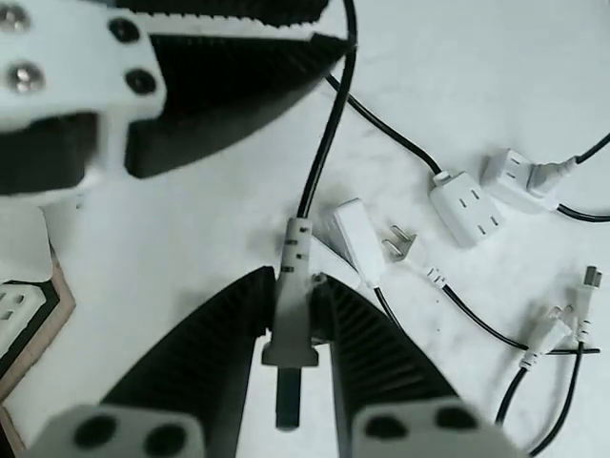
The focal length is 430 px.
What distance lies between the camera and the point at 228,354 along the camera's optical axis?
9.6cm

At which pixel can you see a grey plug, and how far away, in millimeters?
(291,329), 124 millimeters

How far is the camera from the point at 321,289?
0.426 feet

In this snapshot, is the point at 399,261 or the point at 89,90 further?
the point at 399,261

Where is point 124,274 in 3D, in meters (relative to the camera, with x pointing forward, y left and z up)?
(0.256, 0.112, -0.027)

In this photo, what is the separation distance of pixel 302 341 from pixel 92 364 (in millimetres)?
175

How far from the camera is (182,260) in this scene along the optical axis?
10.41 inches

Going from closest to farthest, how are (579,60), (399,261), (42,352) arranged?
1. (42,352)
2. (399,261)
3. (579,60)

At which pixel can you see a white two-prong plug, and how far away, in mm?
(355,238), 260 mm

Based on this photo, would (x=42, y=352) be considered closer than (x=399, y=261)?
Yes

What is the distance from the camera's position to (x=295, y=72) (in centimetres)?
12.1

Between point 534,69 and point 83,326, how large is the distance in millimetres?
383

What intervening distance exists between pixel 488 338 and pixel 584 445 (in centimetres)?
9.8

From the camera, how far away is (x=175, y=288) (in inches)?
10.23

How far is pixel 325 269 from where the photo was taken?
252mm

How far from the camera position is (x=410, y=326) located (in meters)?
0.28

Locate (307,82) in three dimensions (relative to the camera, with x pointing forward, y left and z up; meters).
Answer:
(0.123, 0.002, 0.042)

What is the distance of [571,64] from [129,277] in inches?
15.24

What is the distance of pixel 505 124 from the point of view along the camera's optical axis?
33.8 centimetres
